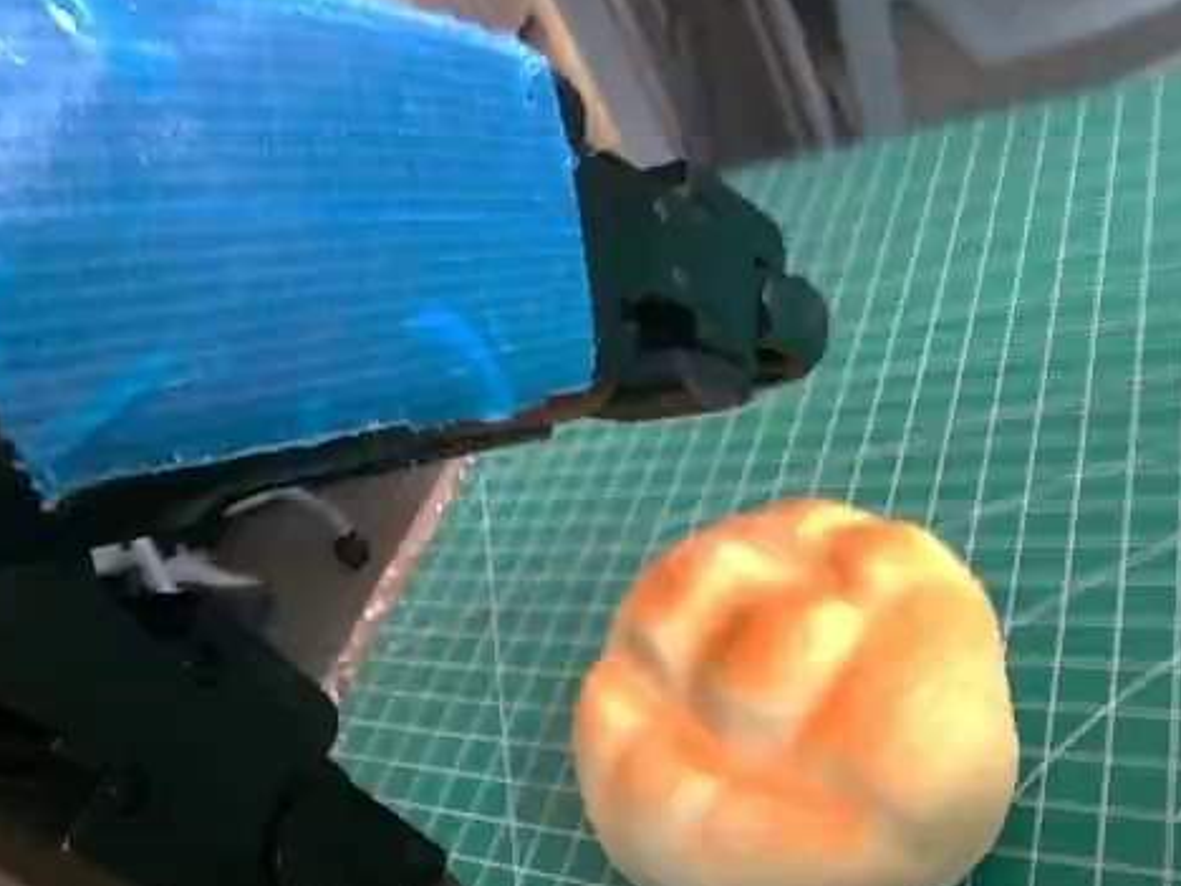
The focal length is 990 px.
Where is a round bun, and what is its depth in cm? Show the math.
Pixel: (801, 715)
Edge pixels: (573, 754), (1008, 681)
Size in the image = √((1008 - 573)² + (754 - 681)²) = 441 px
Physical size ≈ 7.2 cm
Depth = focal length × physical size / size in the image = 990 × 7.2 / 441 = 16.2 cm
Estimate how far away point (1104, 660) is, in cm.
17.6
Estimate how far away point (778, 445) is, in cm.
24.9
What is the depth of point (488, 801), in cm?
21.9
